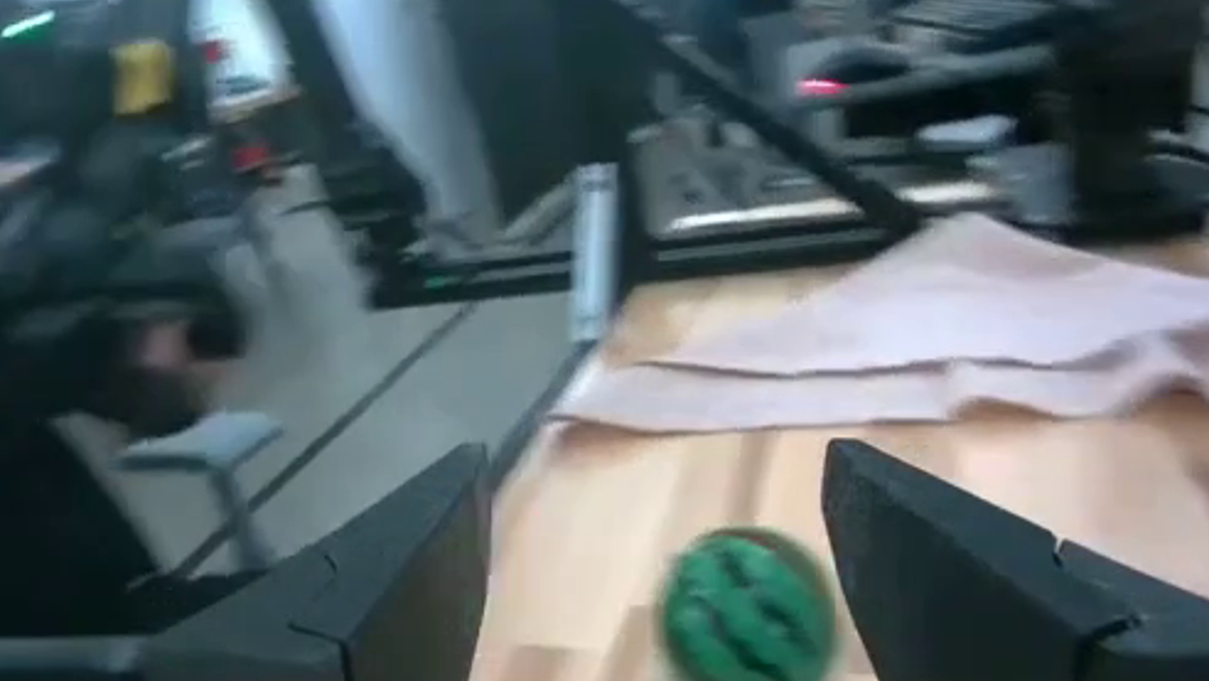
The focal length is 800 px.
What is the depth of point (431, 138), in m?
3.852
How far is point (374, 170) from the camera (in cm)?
72.7
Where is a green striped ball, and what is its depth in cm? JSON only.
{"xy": [745, 610], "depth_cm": 24.8}
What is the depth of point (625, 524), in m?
0.388
